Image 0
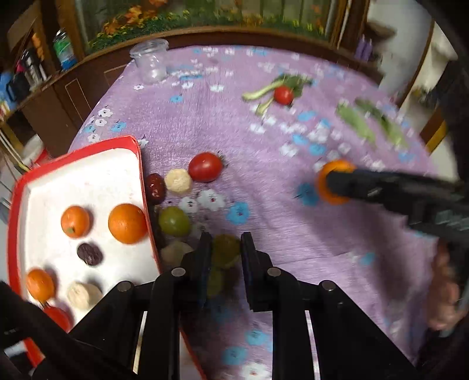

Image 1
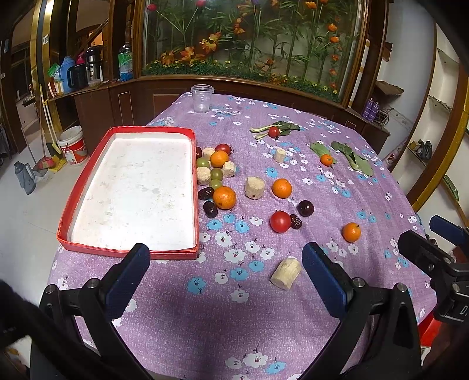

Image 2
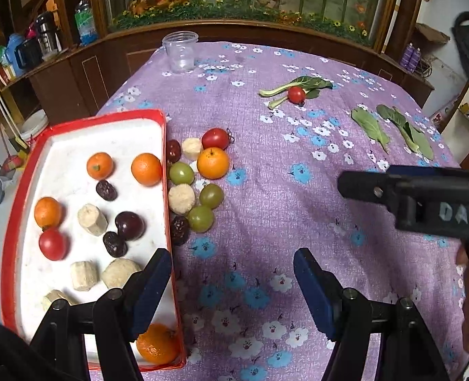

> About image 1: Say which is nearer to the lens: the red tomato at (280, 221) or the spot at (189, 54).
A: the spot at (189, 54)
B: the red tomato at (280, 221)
B
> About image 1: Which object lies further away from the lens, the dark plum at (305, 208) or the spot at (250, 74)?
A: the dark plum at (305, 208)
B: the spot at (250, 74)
B
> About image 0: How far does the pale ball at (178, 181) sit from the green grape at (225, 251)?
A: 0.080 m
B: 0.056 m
A
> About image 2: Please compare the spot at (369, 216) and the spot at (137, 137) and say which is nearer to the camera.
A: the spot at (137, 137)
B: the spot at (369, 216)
B
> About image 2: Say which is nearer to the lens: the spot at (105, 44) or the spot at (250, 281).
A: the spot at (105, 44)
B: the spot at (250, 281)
B
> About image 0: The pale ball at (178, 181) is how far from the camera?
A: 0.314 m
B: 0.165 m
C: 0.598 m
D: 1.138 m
B
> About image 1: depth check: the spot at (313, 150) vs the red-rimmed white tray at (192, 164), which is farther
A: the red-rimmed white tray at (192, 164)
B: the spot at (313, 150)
B
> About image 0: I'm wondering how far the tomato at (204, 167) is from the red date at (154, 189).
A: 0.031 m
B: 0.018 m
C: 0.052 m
C
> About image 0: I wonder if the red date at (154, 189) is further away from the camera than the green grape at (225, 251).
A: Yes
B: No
A
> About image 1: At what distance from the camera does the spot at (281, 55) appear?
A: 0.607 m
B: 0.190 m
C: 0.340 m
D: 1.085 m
D
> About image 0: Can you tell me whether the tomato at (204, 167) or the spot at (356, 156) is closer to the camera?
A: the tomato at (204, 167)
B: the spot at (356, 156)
A
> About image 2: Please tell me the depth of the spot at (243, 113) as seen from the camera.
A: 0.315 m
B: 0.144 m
A
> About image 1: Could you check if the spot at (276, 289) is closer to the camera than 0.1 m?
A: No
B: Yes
A
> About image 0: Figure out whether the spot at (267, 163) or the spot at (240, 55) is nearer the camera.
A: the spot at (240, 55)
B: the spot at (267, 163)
B
